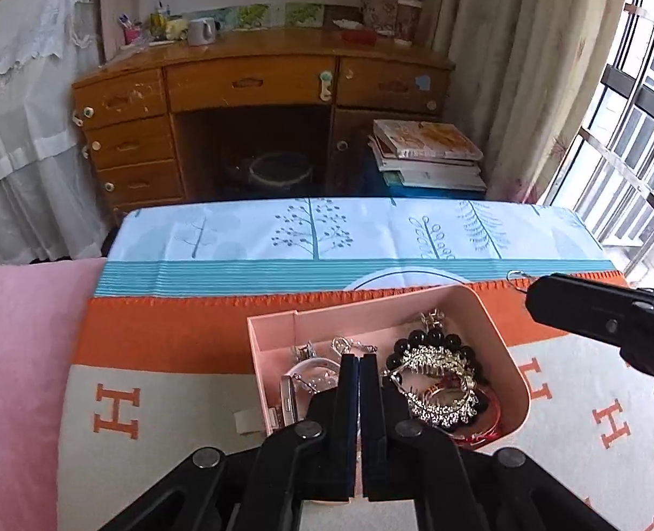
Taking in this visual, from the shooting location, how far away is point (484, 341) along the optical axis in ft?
0.769

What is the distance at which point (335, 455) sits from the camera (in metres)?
0.074

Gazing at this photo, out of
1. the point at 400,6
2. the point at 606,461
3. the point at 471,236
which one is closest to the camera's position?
the point at 606,461

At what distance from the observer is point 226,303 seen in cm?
28.7

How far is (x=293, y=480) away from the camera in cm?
6.4

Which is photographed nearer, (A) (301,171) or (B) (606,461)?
(B) (606,461)

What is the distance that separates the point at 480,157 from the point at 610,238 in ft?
1.300

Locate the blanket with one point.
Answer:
(153, 419)

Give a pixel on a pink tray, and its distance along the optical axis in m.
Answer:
(512, 373), 0.204 m

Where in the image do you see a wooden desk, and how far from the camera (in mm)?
[261, 96], 850 mm

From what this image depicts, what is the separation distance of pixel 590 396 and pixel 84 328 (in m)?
0.494

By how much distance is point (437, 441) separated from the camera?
2.83 inches

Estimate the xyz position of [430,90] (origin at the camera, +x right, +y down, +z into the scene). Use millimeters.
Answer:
(301, -533, 861)

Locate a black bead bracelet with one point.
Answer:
[436,337]

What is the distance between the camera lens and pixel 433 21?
2.921 feet

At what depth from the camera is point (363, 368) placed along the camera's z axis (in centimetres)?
11.0

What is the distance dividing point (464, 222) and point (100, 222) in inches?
53.12

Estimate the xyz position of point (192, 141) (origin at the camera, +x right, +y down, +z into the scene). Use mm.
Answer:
(-476, -430, 1034)

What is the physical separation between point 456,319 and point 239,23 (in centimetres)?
142.2

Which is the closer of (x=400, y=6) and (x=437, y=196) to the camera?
(x=437, y=196)

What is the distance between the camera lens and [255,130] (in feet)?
4.027
